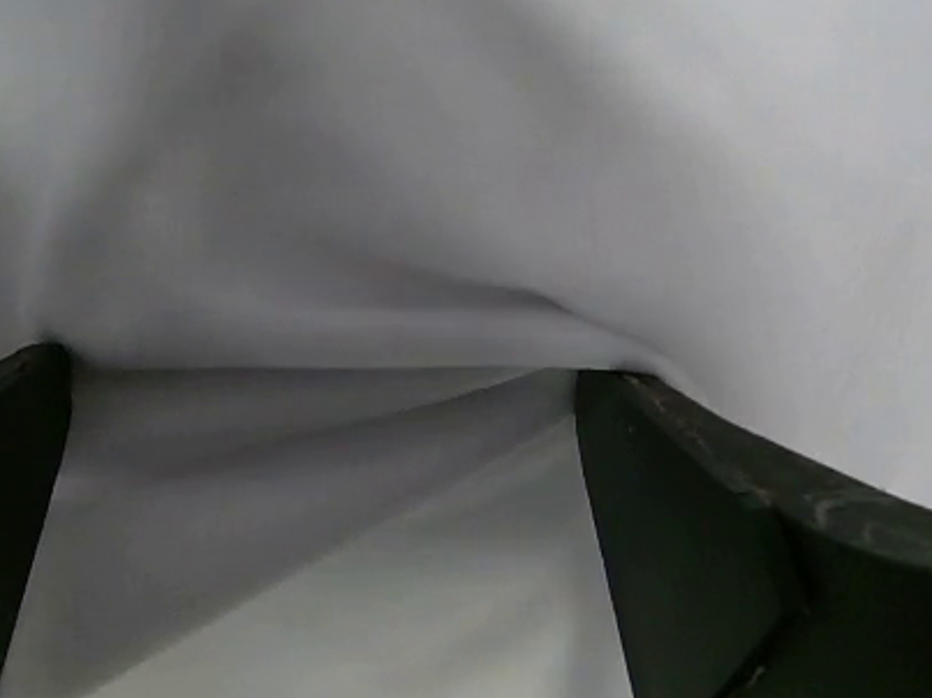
Query: Is the gripper pointing at the white cloth at (x=447, y=56) tightly enough, meaning within 0.9 inches? Answer yes or no.
Result: no
Query: Would the hand remain short of the white cloth at (x=447, y=56) following a 2 inches forward move along its axis? Answer yes or no.
Result: no
